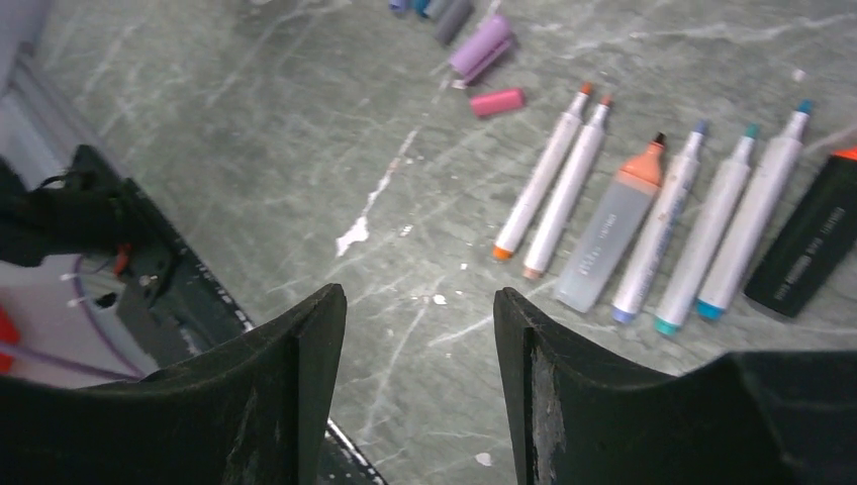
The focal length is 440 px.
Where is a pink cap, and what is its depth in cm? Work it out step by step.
Position in the image: (498, 101)
Edges: (472, 108), (523, 95)
Size in pixels = sqrt((523 - 472)^2 + (108 - 95)^2) = 53 px
True size ≈ 3.2 cm
Depth = focal length * true size / size in pixels = 440 * 3.2 / 53 = 26.6 cm
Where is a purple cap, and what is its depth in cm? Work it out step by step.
Position in the image: (489, 42)
Edges: (456, 70), (509, 24)
Size in pixels = sqrt((509 - 456)^2 + (70 - 24)^2) = 70 px
True size ≈ 3.9 cm
Depth = focal length * true size / size in pixels = 440 * 3.9 / 70 = 24.5 cm
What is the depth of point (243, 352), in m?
0.09
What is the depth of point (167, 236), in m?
0.42
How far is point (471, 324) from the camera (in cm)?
28.5
